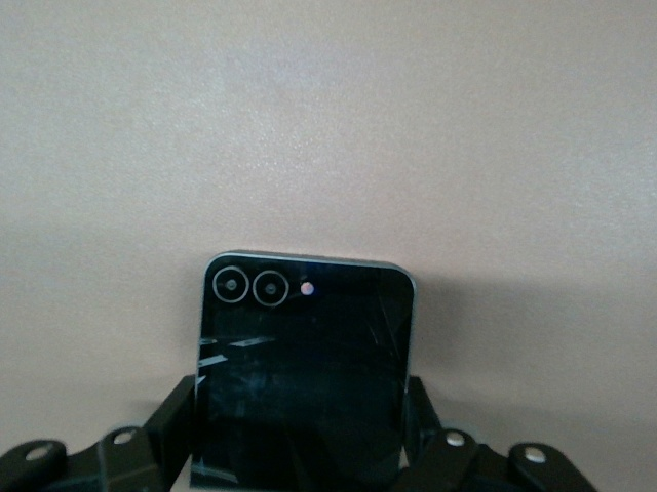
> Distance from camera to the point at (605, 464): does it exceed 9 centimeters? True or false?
true
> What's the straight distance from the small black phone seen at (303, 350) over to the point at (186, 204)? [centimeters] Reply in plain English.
Taking depth into account, the small black phone seen at (303, 350) and the point at (186, 204) are 6.8 centimeters apart.
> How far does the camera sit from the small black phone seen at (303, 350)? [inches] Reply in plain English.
In this image, the depth of the small black phone seen at (303, 350) is roughly 5.3 inches.
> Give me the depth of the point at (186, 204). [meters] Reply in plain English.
The point at (186, 204) is at a depth of 0.147 meters.
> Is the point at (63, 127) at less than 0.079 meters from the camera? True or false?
false
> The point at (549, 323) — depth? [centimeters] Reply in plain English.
Along the camera's viewing axis, the point at (549, 323) is 14.9 centimeters out.
